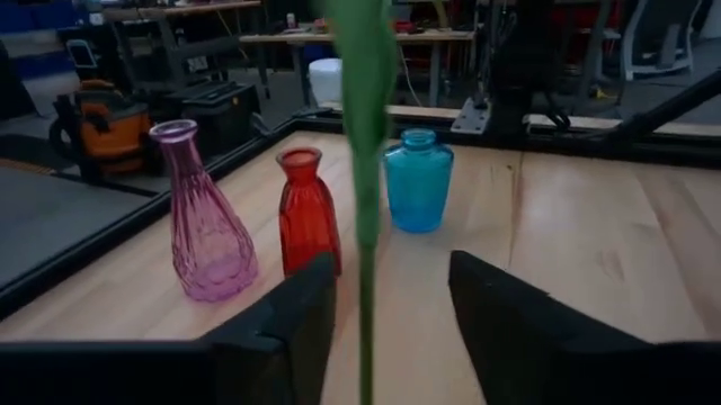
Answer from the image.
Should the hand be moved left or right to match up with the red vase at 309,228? left
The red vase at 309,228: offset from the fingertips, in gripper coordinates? 0.056 metres left, 0.068 metres down, 0.186 metres forward
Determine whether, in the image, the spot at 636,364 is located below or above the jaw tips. below
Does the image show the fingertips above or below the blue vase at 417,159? below
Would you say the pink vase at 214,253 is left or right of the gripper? left
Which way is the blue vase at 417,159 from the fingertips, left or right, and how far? 0.041 metres right
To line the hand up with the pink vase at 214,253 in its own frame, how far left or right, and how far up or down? 0.133 metres left, 0.084 metres down
